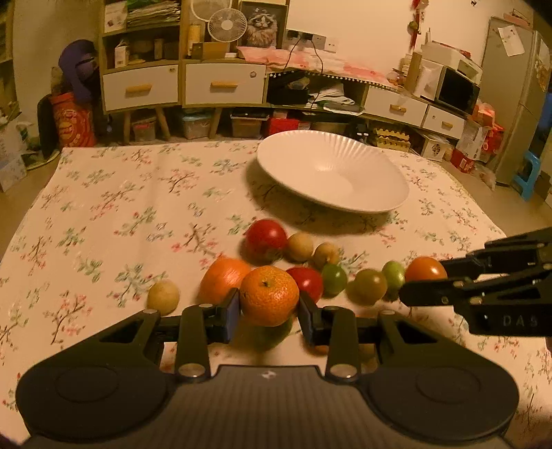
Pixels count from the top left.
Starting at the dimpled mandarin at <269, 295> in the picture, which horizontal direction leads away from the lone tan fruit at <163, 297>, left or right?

Right.

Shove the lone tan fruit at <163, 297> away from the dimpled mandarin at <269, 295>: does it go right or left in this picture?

Left.

